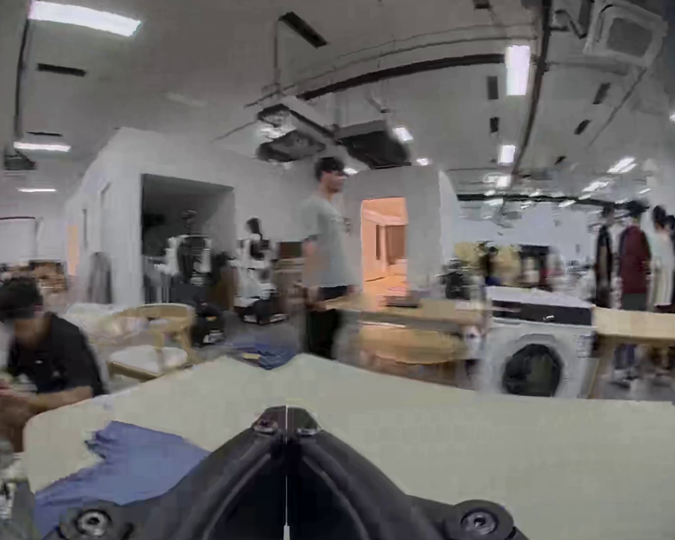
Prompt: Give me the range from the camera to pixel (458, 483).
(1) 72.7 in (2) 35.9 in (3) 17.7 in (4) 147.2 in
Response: (3) 17.7 in

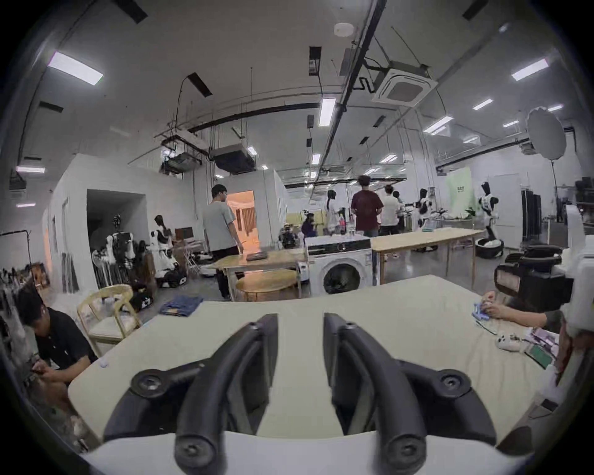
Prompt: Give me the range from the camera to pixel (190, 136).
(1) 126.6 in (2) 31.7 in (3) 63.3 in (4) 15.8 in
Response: (1) 126.6 in

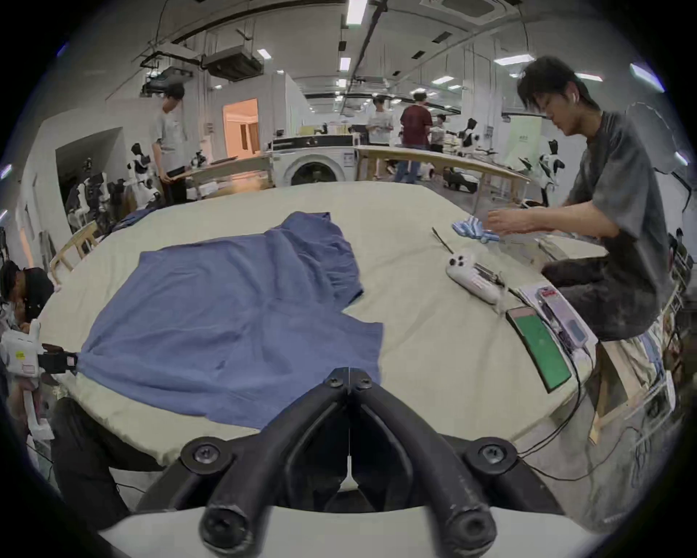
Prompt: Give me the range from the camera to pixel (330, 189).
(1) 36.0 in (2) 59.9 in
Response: (1) 36.0 in

